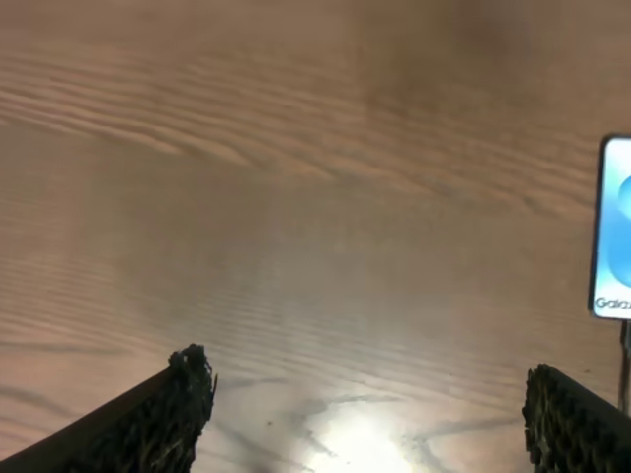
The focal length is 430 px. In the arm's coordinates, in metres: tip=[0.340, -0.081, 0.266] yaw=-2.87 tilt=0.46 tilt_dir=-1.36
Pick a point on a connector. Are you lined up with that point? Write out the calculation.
Connector: pixel (629, 334)
Where the gripper would land: (356, 277)
Gap right in the image ~ 0.240 m
Gap up in the image ~ -0.047 m
Image right, in the arm's axes = (cos(yaw), sin(yaw)) = (cos(-2.87), sin(-2.87)) = (-0.963, -0.268)
Image up, in the arm's axes = (-sin(yaw), cos(yaw)) = (0.268, -0.963)
Move = gap right * image right + gap up * image up = 0.240 * (-0.963, -0.268) + (-0.047) * (0.268, -0.963) = (-0.244, -0.019) m
New position = tip + move = (0.340, -0.081) + (-0.244, -0.019) = (0.096, -0.100) m
Distance to move = sqrt((-0.244)**2 + (-0.019)**2) = 0.245 m
Lined up (within 0.02 m)? 0.245 >= 0.02, so no
